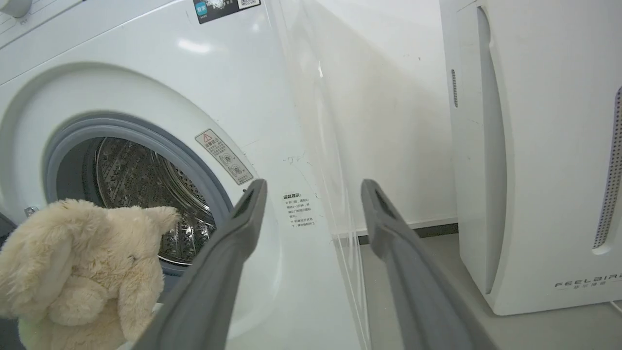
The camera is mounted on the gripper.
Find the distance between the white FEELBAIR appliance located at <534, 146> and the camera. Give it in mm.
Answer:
I'd estimate 381 millimetres.
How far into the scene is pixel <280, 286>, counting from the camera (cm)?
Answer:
That's 34.6 centimetres.
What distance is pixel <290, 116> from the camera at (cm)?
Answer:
25.6 centimetres.
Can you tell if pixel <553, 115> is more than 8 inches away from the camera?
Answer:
Yes.
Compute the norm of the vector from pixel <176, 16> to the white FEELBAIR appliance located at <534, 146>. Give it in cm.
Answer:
About 53.8 centimetres, straight-line.
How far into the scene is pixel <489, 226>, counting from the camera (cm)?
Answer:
Roughly 49.6 centimetres.
